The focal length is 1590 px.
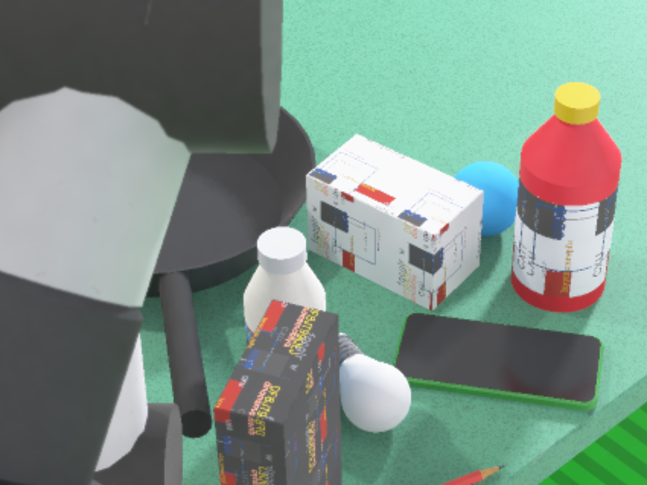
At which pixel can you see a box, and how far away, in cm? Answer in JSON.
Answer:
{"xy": [280, 452], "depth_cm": 85.9}

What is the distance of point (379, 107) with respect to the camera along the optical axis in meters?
1.336

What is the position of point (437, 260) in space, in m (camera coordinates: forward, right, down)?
(1.119, 0.081, 0.013)

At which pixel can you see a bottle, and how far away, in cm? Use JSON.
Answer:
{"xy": [565, 206], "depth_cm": 107.8}

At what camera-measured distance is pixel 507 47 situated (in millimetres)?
1398

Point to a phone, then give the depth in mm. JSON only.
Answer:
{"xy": [500, 361], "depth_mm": 1096}

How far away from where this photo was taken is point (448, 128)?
1312mm

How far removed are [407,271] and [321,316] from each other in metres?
0.243

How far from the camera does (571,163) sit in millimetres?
1065

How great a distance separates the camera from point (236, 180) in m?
1.259

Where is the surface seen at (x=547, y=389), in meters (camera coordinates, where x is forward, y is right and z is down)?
(1.075, 0.152, 0.100)

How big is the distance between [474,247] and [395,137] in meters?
0.176

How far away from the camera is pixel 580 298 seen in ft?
3.731

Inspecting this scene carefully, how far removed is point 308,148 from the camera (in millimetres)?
1224

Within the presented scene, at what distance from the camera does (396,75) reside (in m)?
1.370

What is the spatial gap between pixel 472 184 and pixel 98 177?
31.93 inches

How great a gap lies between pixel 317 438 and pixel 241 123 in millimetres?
555
